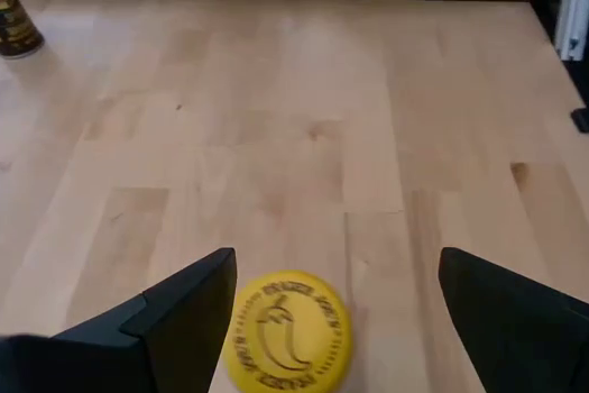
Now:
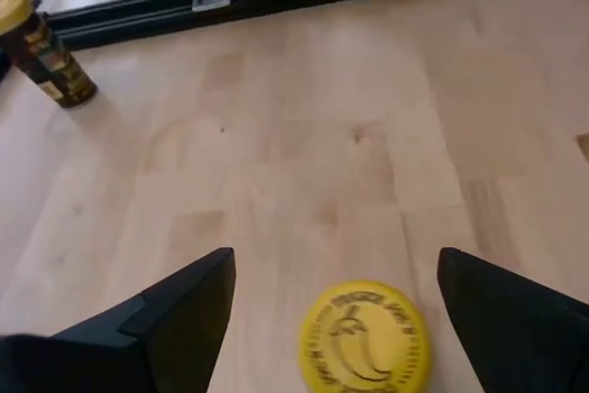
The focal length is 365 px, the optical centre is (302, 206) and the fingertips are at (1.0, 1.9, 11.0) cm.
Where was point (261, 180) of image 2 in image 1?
[213, 164]
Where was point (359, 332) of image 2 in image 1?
[285, 321]
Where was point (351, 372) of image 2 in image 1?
[272, 360]
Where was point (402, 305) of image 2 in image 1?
[329, 299]
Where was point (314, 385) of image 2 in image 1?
[234, 370]
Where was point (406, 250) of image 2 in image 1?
[345, 248]
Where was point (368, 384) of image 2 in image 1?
[287, 373]
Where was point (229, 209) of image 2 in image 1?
[175, 188]
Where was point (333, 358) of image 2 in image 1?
[257, 345]
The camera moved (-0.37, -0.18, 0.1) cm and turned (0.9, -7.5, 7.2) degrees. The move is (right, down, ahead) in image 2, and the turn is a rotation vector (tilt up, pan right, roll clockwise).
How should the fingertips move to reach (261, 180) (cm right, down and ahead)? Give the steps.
Same point in image 1: (213, 164)
Lens distortion: small
Corrected for the turn = (213, 164) rotated by (-0.9, 7.5, -7.2) degrees = (258, 179)
Parallax in x = 258 - 261 = -3 px, too small to triangulate
Depth ≈ 31.4 cm
Right of the camera = (x - centre x) × depth / focal length = (261 - 302) × 31.4 / 365 = -3.5 cm
Down from the camera = (y - centre y) × depth / focal length = (180 - 206) × 31.4 / 365 = -2.2 cm
From the fingertips = (right, down, depth) - fingertips = (-3.5, -2.2, 31.4) - (1.0, 1.9, 11.0) = (-4.5, -4.1, 20.4) cm
Would the fingertips close on that exact spot? no
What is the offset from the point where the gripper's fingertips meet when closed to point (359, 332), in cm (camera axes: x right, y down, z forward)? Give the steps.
Same point in image 1: (285, 321)
Lens distortion: small, but the point shifts too little to triangulate reliably
Depth ≈ 12.9 cm
Right of the camera = (x - centre x) × depth / focal length = (359 - 302) × 12.9 / 365 = 2.0 cm
Down from the camera = (y - centre y) × depth / focal length = (332 - 206) × 12.9 / 365 = 4.5 cm
From the fingertips = (right, down, depth) - fingertips = (2.0, 4.5, 12.9) - (1.0, 1.9, 11.0) = (1.0, 2.6, 1.9) cm
Would the fingertips close on that exact spot? no
